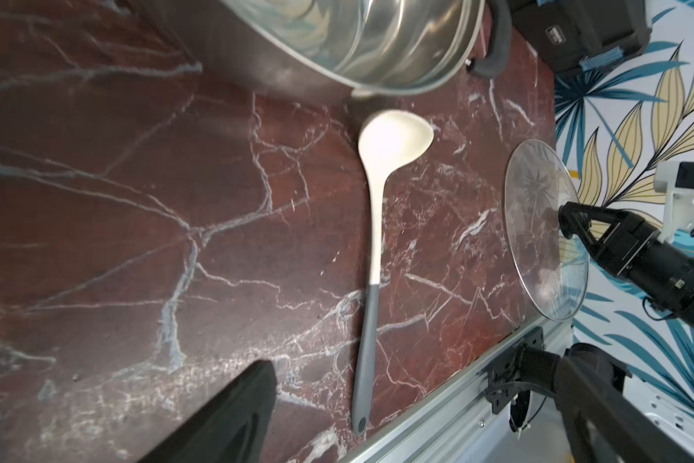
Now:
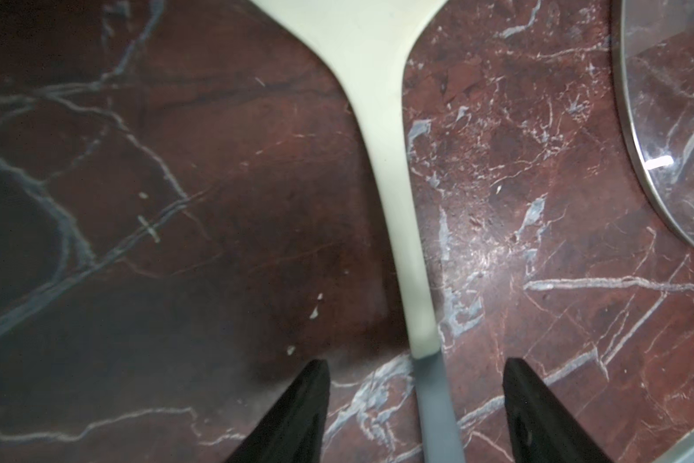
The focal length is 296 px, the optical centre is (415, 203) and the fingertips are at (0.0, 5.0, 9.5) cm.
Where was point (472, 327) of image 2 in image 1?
[385, 286]
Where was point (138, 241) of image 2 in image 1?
[287, 208]
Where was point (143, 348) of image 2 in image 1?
[273, 252]
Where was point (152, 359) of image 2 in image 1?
[274, 258]
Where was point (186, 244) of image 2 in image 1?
[302, 215]
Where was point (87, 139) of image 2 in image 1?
[286, 166]
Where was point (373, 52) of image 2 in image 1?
[380, 172]
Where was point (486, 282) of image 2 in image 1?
[393, 268]
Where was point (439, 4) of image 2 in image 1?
[405, 163]
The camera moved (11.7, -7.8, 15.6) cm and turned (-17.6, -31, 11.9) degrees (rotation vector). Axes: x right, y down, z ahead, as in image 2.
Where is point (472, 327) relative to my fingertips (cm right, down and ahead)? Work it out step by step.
In image 1: (385, 286)
Lens distortion: small
With the camera's turn undone = (385, 286) rotated by (17.6, 31, -11.9) degrees = (562, 182)
Shift in y = 182 − 327 = -145 px
Pixels from centre = 182 − 203 = -21 px
Depth = (focal length × move down − pixels from centre × move ahead) ÷ shift = (296 × (-7.8) − (-21) × 15.6) ÷ (-145) = (-2308.8 − (-327.6)) ÷ (-145) = -1981.2 ÷ (-145) = 13.7 cm
Right of the camera ≈ 2.6 cm
Down from the camera ≈ 5.4 cm
Offset = (right, down, depth) − fingertips = (2.6, 5.4, 13.7) − (0.0, 5.0, 9.5) = (2.6, 0.4, 4.2) cm
Between the fingers? no
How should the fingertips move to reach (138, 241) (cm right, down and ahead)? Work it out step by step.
In image 1: (287, 208)
Lens distortion: small
With the camera's turn undone = (287, 208) rotated by (17.6, 31, -11.9) degrees = (447, 125)
Shift in x = 447 − 138 = 309 px
Pixels from centre = 447 − 415 = 32 px
Depth = (focal length × move right − pixels from centre × move ahead) ÷ shift = (296 × 11.7 − 32 × 15.6) ÷ 309 = (3463.2 − 499.2) ÷ 309 = 2964 ÷ 309 = 9.6 cm
Right of the camera = (x − centre x) × depth ÷ focal length = (138 − 415) × 9.6 ÷ 296 = -9.0 cm
Down from the camera = (y − centre y) × depth ÷ focal length = (241 − 203) × 9.6 ÷ 296 = 1.2 cm
Offset = (right, down, depth) − fingertips = (-9.0, 1.2, 9.6) − (0.0, 5.0, 9.5) = (-9.0, -3.8, 0.1) cm
Between the fingers? no
